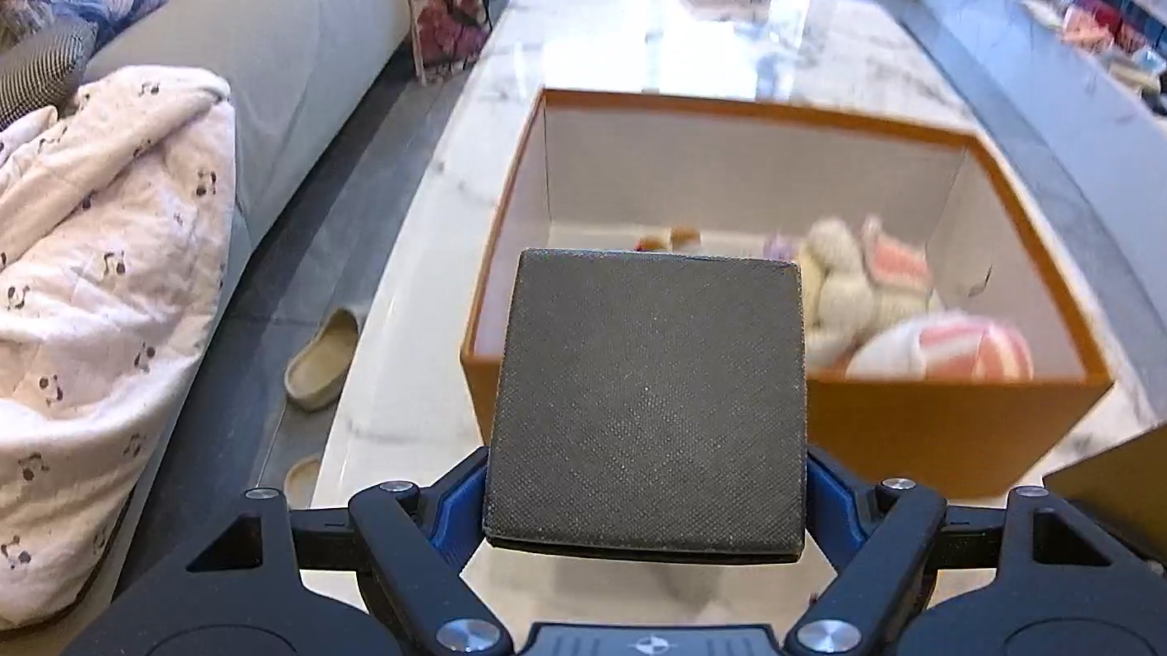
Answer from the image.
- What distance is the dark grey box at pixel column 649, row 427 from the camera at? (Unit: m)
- Its depth is about 0.121 meters.
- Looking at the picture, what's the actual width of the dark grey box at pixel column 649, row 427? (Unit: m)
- Close to 0.064 meters.
